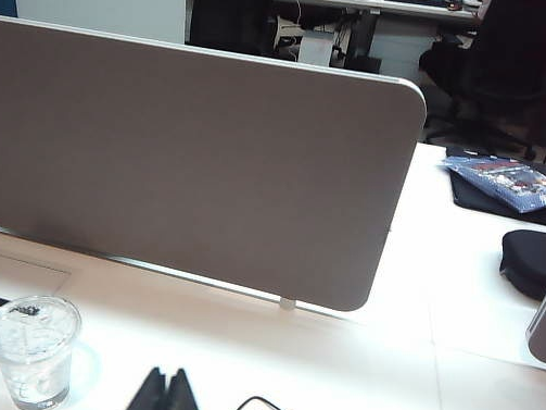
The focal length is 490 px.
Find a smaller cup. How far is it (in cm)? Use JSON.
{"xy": [33, 351], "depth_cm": 48.4}
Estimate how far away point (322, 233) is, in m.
0.63
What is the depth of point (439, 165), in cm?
116.4
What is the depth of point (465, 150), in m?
1.22
